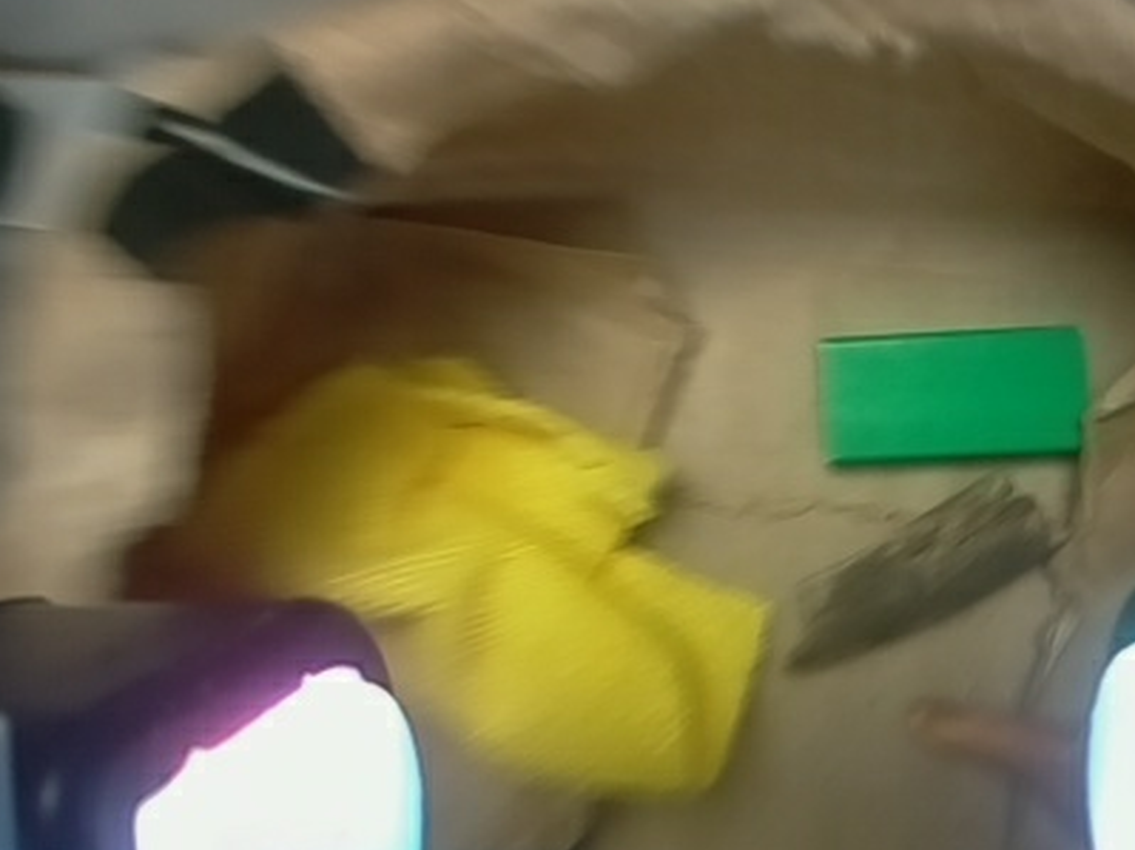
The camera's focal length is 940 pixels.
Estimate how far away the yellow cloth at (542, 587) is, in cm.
20.4
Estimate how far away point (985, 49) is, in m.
0.148
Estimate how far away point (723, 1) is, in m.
0.143
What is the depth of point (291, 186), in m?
0.135
